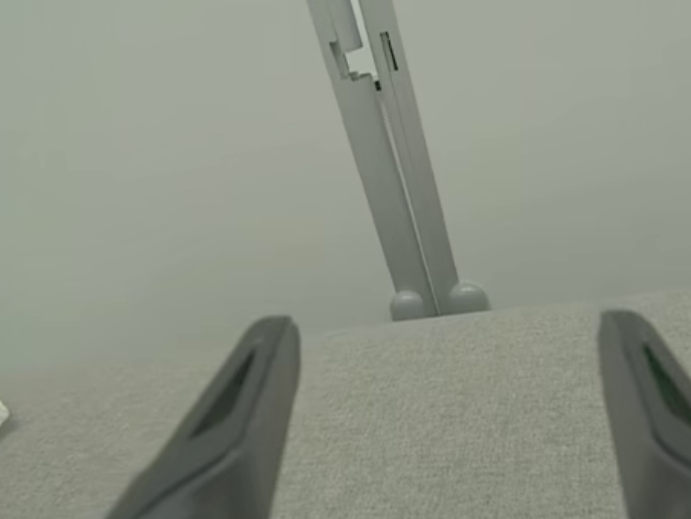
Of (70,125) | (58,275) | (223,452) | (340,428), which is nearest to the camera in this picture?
(223,452)

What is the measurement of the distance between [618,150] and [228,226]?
41.3 centimetres

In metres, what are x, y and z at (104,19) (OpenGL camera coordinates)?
(-0.234, 0.234, -0.764)

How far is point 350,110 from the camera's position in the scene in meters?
0.734

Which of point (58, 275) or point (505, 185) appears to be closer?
point (505, 185)

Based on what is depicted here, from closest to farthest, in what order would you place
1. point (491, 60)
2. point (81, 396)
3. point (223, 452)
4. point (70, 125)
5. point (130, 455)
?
1. point (223, 452)
2. point (130, 455)
3. point (81, 396)
4. point (491, 60)
5. point (70, 125)

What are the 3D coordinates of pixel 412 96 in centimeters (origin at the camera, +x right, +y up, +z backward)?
(6.4, 15.2, -71.0)

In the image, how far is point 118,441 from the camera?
43.2 cm

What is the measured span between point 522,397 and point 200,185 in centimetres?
53.9

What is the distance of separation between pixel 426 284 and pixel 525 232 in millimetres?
123

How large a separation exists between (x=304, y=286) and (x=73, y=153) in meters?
0.285

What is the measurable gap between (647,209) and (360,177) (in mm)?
281

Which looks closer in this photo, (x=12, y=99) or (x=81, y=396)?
(x=81, y=396)

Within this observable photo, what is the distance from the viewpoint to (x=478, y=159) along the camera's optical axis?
2.356 ft

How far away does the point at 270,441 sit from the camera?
9.3cm

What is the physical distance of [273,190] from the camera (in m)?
0.795

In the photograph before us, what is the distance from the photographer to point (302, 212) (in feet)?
2.616

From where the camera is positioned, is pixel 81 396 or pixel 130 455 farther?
pixel 81 396

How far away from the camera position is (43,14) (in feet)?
2.562

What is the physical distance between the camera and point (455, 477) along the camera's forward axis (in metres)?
0.316

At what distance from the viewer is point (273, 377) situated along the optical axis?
9.8 cm

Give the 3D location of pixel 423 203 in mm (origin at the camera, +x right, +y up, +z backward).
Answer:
(79, 55, -755)

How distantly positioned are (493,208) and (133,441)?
43.3 cm
